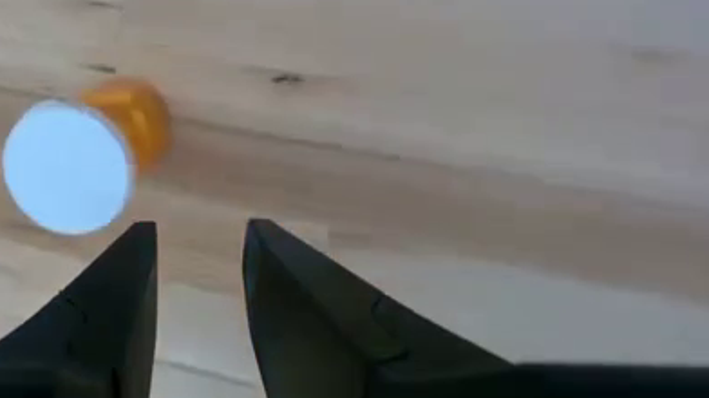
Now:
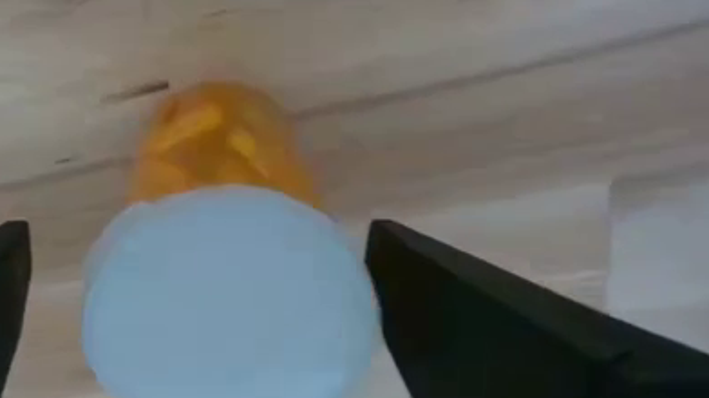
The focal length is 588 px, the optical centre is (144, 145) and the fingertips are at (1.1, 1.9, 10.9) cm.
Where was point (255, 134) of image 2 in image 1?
[146, 116]
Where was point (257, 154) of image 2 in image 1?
[144, 127]
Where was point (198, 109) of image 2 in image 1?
[122, 89]
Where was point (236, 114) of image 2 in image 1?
[139, 100]
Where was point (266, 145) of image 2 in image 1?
[150, 125]
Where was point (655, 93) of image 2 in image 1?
[363, 186]
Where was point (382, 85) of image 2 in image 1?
[221, 120]
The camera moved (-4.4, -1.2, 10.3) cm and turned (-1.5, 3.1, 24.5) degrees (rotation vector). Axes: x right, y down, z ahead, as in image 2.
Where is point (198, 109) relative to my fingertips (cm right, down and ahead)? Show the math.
In image 1: (122, 89)
Lens distortion: small
Corrected for the turn = (122, 89) rotated by (1.5, -3.1, -24.5) degrees = (66, 95)
Shift in x = 66 - 198 = -132 px
Pixels from centre = 66 - 144 = -78 px
Depth = (focal length * move right - pixels from centre * move ahead) / shift = (588 * (-4.4) - (-78) * 10.3) / (-132) = (-2587.2 - (-803.4)) / (-132) = -1783.8 / (-132) = 13.5 cm
Right of the camera = (x - centre x) * depth / focal length = (198 - 144) * 13.5 / 588 = 1.2 cm
Down from the camera = (y - centre y) * depth / focal length = (109 - 145) * 13.5 / 588 = -0.8 cm
From the fingertips = (right, down, depth) - fingertips = (1.2, -0.8, 13.5) - (1.1, 1.9, 10.9) = (0.1, -2.7, 2.6) cm
Would the fingertips close on that exact spot? no
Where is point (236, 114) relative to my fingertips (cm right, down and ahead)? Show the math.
In image 1: (139, 100)
Lens distortion: small
Corrected for the turn = (139, 100) rotated by (1.5, -3.1, -24.5) degrees = (86, 98)
Shift in x = 86 - 236 = -150 px
Pixels from centre = 86 - 144 = -58 px
Depth = (focal length * move right - pixels from centre * move ahead) / shift = (588 * (-4.4) - (-58) * 10.3) / (-150) = (-2587.2 - (-597.4)) / (-150) = -1989.8 / (-150) = 13.3 cm
Right of the camera = (x - centre x) * depth / focal length = (236 - 144) * 13.3 / 588 = 2.1 cm
Down from the camera = (y - centre y) * depth / focal length = (114 - 145) * 13.3 / 588 = -0.7 cm
From the fingertips = (right, down, depth) - fingertips = (2.1, -0.7, 13.3) - (1.1, 1.9, 10.9) = (1.0, -2.6, 2.4) cm
Would the fingertips close on that exact spot? no
